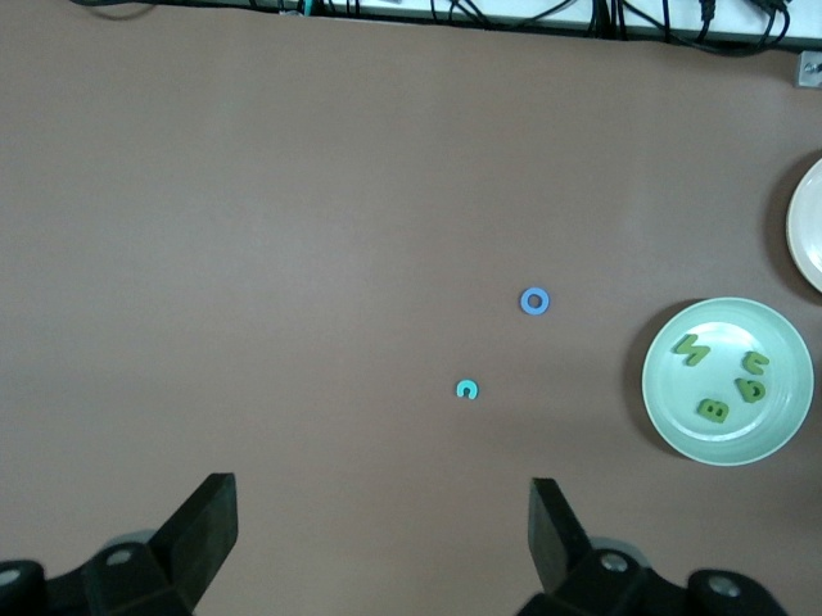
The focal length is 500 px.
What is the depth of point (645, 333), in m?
0.60
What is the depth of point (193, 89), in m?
0.61
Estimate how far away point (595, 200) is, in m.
0.60
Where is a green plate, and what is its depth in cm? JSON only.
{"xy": [743, 430], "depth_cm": 59.5}
